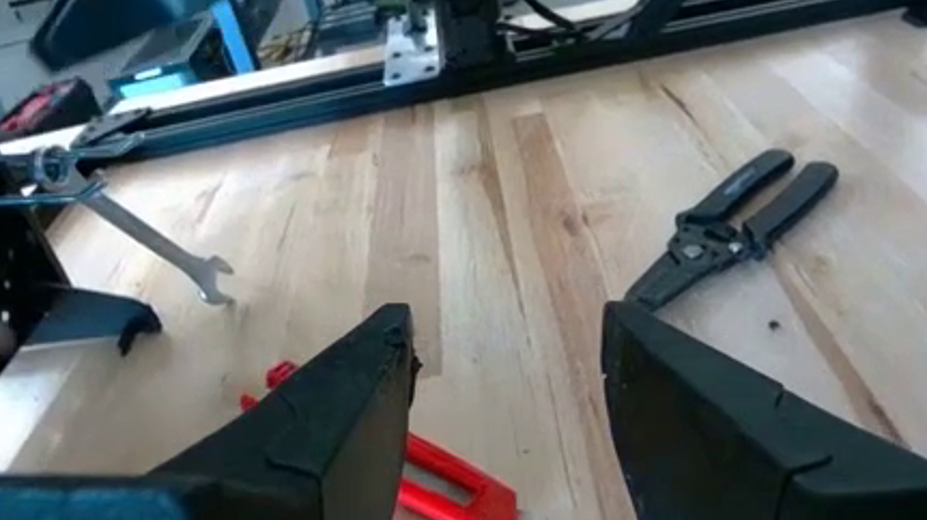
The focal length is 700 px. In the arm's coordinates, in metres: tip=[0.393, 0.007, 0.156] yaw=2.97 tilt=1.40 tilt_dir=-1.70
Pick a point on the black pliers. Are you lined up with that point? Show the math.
Black pliers: at (708, 248)
Where the gripper would land if it went straight down: below the picture
Error right in the picture ≈ 0.092 m
Error up in the picture ≈ 0.218 m
Picture right, in the arm's axes = (cos(yaw), sin(yaw)) = (cos(2.97), sin(2.97)) = (-0.985, 0.171)
Picture up, in the arm's axes = (-sin(yaw), cos(yaw)) = (-0.171, -0.985)
Move = error right × picture right + error up × picture up = 0.092 × (-0.985, 0.171) + 0.218 × (-0.171, -0.985) = (-0.128, -0.199) m
Goal = tip + move = (0.393, 0.007) + (-0.128, -0.199) = (0.265, -0.192) m
Length of the move = √((-0.128)² + (-0.199)²) = 0.237 m
Lined up (within 0.02 m)? 0.237 ≥ 0.02, so no
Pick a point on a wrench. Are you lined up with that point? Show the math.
Wrench: at (56, 175)
Where the gripper would land if it went straight down: below the picture
Error right in the picture ≈ -0.223 m
Error up in the picture ≈ 0.224 m
Picture right, in the arm's axes = (cos(yaw), sin(yaw)) = (cos(2.97), sin(2.97)) = (-0.985, 0.171)
Picture up, in the arm's axes = (-sin(yaw), cos(yaw)) = (-0.171, -0.985)
Move = error right × picture right + error up × picture up = -0.223 × (-0.985, 0.171) + 0.224 × (-0.171, -0.985) = (0.181, -0.259) m
Goal = tip + move = (0.393, 0.007) + (0.181, -0.259) = (0.574, -0.252) m
Length of the move = √(0.181² + (-0.259)²) = 0.316 m
Lined up (within 0.02 m)? 0.316 ≥ 0.02, so no
